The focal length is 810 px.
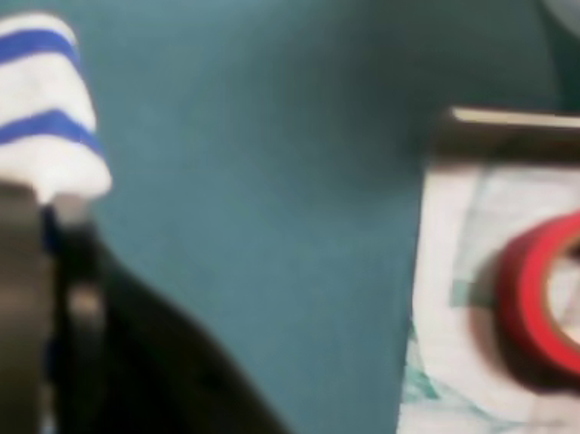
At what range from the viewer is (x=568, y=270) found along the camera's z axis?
26.4 centimetres

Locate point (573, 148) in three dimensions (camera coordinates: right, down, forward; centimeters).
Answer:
(7.5, -1.8, 26.6)

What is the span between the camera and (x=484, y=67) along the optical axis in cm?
26.5

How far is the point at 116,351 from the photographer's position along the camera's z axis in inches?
3.52

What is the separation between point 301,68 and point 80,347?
0.574ft

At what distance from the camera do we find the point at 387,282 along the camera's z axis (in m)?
0.253

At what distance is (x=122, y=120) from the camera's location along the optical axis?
0.237 meters

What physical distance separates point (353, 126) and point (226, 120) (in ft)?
0.119

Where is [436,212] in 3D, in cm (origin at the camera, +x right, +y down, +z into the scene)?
(3.9, 0.0, 25.8)

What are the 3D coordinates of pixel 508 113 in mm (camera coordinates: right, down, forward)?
(54, -27, 251)

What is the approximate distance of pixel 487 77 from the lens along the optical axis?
265 millimetres

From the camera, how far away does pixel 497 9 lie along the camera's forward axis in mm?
268

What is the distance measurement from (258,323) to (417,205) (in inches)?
2.22

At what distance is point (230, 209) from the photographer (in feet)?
0.799

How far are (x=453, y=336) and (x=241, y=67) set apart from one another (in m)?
0.099

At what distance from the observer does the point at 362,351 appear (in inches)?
9.84
